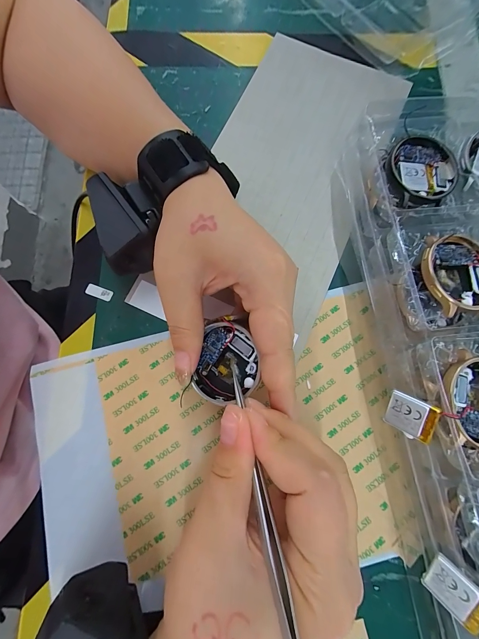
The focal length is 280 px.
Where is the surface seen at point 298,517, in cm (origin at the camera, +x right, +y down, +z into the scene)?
(2.2, 7.3, 10.5)

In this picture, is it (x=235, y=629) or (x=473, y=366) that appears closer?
(x=235, y=629)

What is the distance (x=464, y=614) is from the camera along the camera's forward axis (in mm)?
122

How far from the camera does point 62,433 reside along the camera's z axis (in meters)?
0.184

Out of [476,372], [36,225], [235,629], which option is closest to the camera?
[235,629]

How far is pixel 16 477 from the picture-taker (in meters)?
0.249

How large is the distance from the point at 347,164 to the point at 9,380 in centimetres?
31.3

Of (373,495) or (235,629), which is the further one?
(373,495)

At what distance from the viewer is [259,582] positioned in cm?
10.6

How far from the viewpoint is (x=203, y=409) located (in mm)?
189

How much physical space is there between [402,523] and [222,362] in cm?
15.1

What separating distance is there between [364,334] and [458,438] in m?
0.082

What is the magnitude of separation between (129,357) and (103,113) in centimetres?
16.0

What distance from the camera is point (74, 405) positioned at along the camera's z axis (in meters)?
0.188

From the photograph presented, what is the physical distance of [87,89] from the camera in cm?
18.1

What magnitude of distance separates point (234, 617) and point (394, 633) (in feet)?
0.438

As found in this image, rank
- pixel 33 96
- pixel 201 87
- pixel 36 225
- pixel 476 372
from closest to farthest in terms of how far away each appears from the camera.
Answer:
pixel 476 372 → pixel 33 96 → pixel 201 87 → pixel 36 225

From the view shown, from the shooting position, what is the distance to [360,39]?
0.838ft

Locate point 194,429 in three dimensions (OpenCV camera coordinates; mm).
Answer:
(-30, 72, 186)

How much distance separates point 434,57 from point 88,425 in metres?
0.410

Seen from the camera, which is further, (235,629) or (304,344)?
(304,344)

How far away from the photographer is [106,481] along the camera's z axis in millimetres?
179

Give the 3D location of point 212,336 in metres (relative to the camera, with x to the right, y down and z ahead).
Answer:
(-0.015, 0.010, 0.159)
